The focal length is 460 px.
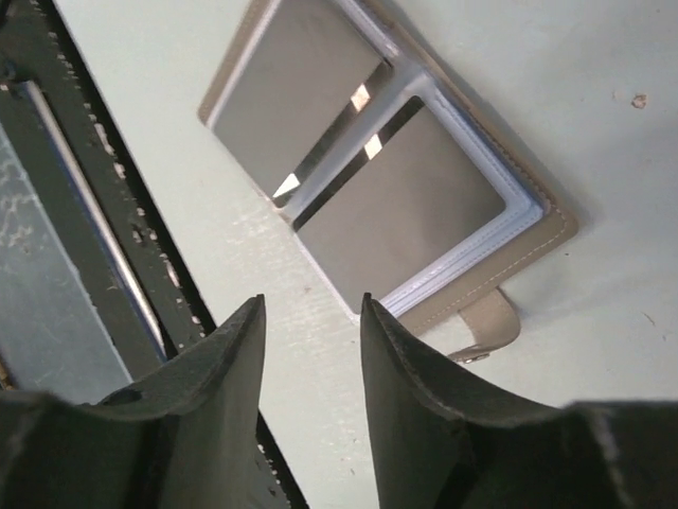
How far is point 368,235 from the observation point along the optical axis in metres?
0.20

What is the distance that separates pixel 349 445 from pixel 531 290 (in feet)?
0.49

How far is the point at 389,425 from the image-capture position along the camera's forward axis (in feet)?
0.30

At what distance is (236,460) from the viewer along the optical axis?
0.09 m

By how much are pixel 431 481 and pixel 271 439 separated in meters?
0.27

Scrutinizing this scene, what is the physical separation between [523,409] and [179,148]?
0.794ft

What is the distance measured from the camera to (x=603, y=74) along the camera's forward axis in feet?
0.48

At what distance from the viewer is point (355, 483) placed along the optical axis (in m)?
0.28

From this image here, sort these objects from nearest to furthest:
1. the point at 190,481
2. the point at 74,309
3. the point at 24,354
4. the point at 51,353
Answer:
1. the point at 190,481
2. the point at 74,309
3. the point at 51,353
4. the point at 24,354

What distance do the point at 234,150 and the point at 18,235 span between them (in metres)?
0.31

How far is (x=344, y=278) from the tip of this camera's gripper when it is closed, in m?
0.06

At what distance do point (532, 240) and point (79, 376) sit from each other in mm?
436

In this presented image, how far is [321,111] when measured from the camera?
189 mm

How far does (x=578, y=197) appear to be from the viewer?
0.16m

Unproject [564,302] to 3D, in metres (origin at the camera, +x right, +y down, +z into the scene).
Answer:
(0.085, 0.018, 0.177)

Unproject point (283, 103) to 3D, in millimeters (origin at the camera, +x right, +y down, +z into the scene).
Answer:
(-24, -66, 198)

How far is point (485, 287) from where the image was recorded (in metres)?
0.19

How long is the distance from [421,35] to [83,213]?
27.6 centimetres

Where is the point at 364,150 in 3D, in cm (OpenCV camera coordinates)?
(1.0, -4.2, 18.6)

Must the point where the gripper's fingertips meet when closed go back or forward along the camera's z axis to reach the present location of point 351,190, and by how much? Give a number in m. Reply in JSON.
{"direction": "forward", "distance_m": 0.046}

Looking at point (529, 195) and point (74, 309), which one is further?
point (74, 309)

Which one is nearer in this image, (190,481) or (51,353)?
(190,481)

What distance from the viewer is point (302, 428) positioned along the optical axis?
11.24 inches

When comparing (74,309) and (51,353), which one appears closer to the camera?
(74,309)

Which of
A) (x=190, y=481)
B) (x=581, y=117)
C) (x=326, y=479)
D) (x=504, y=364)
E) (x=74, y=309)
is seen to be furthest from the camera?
(x=74, y=309)

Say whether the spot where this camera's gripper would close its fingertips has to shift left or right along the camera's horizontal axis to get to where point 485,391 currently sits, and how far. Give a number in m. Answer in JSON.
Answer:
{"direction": "right", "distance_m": 0.034}

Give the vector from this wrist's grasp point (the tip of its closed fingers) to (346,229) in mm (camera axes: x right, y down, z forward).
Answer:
(12, -28, 53)
